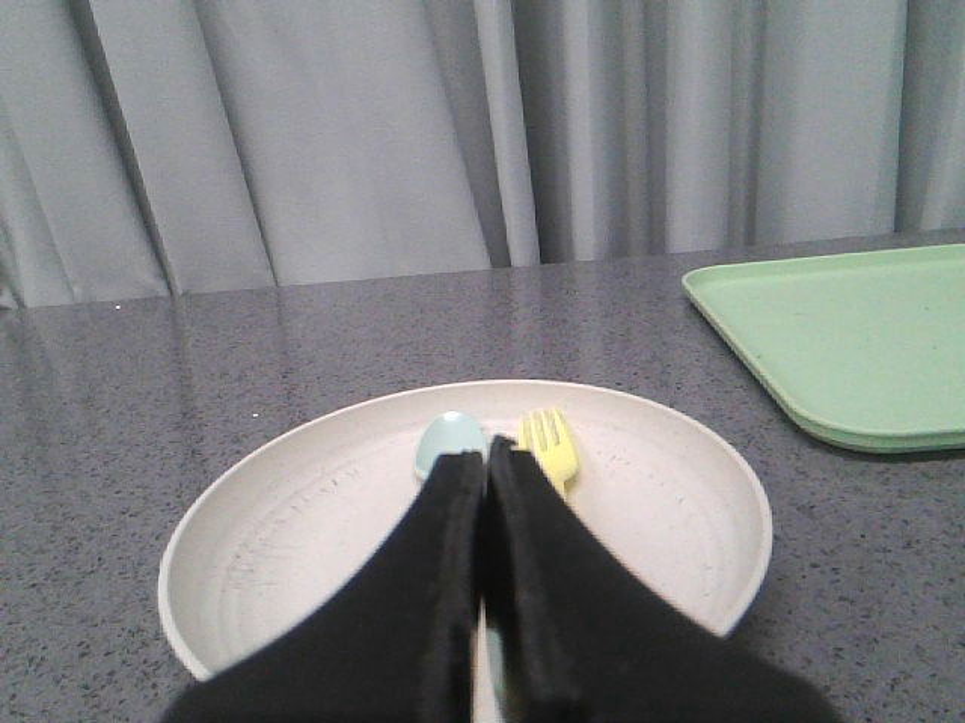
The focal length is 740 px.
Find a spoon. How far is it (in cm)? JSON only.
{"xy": [454, 433], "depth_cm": 33.3}
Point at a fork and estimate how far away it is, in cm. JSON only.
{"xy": [545, 436], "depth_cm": 32.8}
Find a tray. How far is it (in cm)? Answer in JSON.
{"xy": [852, 338], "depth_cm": 42.6}
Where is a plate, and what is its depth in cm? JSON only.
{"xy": [273, 538], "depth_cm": 28.3}
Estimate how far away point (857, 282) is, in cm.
51.6
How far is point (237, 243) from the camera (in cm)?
64.4
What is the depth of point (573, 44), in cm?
59.0
